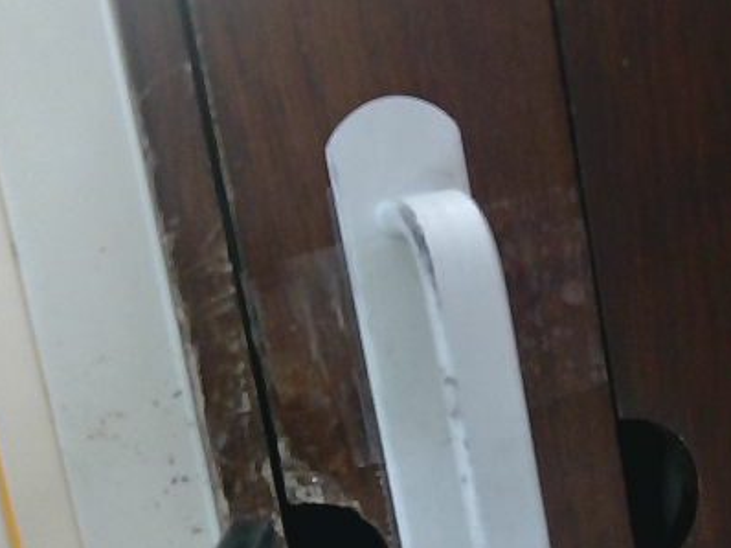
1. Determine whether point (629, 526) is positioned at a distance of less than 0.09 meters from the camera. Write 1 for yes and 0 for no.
0
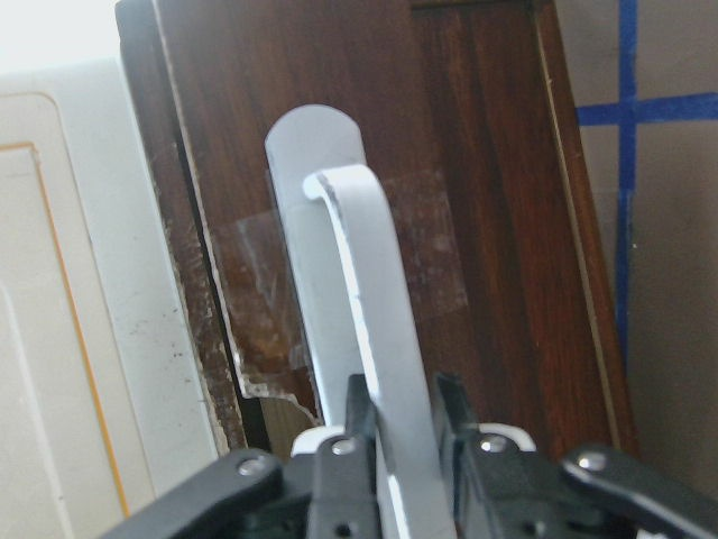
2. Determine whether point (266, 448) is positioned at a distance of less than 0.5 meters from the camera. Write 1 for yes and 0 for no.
1
